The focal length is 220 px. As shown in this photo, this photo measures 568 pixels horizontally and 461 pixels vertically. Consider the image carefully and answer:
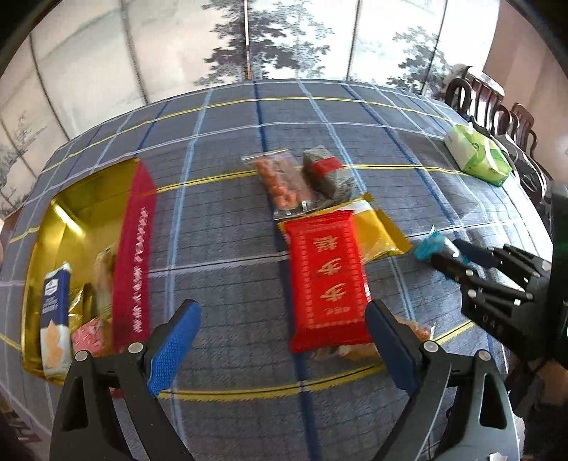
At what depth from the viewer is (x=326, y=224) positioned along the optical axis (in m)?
0.174

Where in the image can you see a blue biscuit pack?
(53, 319)

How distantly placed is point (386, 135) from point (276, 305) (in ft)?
1.030

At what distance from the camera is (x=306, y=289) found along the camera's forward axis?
0.153 meters

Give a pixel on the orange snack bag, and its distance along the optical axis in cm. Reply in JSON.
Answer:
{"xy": [280, 181], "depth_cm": 20.8}

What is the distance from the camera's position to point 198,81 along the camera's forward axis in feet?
2.313

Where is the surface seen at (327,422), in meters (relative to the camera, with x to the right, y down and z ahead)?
(0.032, 0.134, 0.117)

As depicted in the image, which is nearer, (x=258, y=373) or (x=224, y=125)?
(x=258, y=373)

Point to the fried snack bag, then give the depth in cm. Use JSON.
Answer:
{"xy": [422, 332], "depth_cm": 13.8}

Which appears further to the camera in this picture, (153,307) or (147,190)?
(147,190)

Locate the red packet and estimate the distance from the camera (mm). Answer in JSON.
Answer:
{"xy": [327, 280], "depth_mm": 153}

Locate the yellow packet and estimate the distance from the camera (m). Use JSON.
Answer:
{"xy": [376, 231], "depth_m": 0.180}

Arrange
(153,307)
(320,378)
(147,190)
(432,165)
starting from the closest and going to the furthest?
(320,378) < (153,307) < (147,190) < (432,165)

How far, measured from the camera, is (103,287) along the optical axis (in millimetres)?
154

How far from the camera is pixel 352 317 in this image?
5.39 inches

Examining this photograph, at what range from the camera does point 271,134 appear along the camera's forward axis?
0.935 ft

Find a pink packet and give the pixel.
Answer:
[91, 337]

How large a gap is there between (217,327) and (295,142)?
0.245 m

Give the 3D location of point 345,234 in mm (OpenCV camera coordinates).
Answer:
(49, -5, 166)

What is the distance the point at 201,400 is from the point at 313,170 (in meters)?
0.227

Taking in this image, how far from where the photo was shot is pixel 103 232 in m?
0.200

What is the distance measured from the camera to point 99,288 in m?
0.151

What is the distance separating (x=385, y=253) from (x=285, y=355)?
0.116 metres
